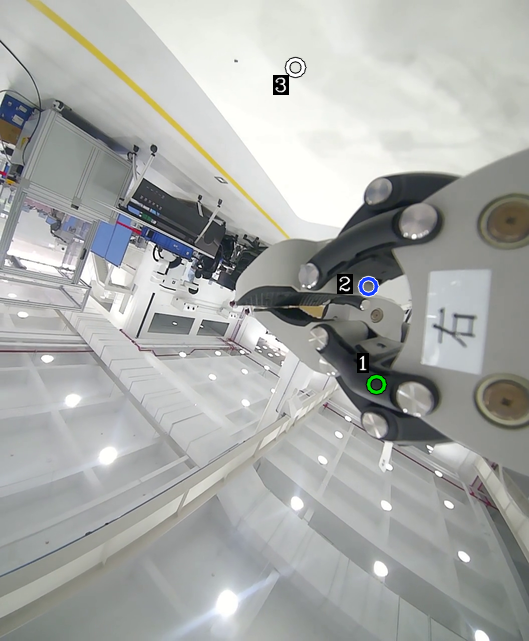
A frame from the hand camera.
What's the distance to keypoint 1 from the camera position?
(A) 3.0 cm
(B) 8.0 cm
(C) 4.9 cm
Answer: B
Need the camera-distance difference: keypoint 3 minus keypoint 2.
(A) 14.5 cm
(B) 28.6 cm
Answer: A
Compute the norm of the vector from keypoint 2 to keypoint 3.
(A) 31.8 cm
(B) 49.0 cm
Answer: A
